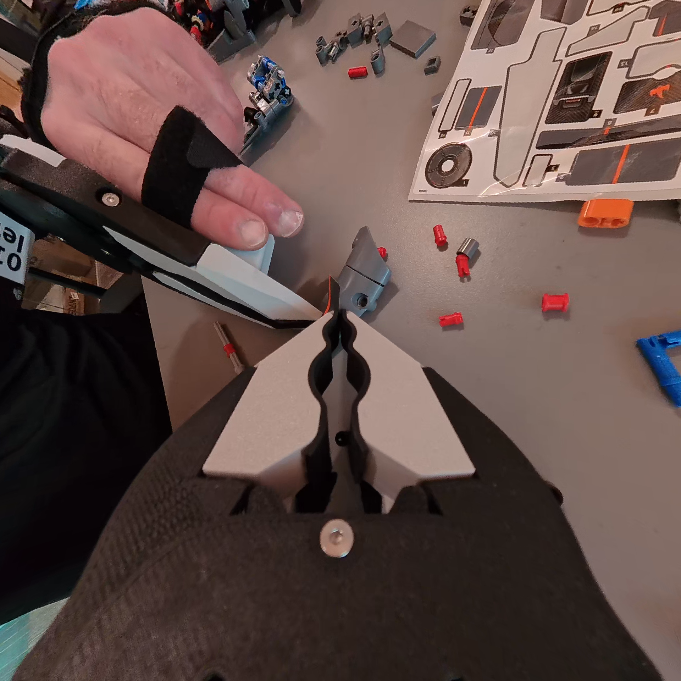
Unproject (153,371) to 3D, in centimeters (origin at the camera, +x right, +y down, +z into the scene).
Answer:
(-25.7, 4.2, 39.2)

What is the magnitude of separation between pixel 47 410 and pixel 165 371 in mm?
168

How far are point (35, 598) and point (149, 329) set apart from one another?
1.030 feet

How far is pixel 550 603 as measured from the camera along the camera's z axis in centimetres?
4.2

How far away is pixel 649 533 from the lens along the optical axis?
3.58 inches

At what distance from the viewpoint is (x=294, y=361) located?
9.7 cm

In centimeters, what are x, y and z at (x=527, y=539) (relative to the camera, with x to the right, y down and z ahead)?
(3.5, 3.7, 5.3)

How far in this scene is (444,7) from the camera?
0.187 metres

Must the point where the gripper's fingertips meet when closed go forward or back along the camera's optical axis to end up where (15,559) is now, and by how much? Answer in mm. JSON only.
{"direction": "forward", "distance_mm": 103}

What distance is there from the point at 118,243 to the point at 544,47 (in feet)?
0.756

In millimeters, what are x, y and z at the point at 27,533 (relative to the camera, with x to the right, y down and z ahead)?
(-284, 175, 260)

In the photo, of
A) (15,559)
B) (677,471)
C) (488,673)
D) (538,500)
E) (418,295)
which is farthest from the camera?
(15,559)

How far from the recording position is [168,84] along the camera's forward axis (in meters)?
0.128

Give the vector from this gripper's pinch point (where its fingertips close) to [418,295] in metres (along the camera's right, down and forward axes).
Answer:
(0.040, -0.008, -0.005)

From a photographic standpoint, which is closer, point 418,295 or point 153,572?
point 153,572

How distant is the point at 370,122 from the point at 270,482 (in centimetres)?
22.5

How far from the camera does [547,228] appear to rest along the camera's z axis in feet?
0.414

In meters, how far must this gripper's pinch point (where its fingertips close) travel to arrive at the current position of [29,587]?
0.403

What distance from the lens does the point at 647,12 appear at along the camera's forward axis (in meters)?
0.122

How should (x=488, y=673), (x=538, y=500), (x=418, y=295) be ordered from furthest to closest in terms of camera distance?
1. (x=418, y=295)
2. (x=538, y=500)
3. (x=488, y=673)

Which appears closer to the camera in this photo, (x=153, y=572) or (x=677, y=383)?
(x=153, y=572)

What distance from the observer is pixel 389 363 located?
3.81 inches

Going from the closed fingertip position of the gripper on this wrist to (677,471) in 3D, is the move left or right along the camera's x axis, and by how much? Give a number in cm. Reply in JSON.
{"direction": "right", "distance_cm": 10.7}

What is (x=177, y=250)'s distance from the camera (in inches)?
4.76

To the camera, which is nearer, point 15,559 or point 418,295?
point 418,295

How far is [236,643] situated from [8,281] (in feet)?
0.657

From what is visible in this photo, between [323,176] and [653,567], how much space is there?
246 millimetres
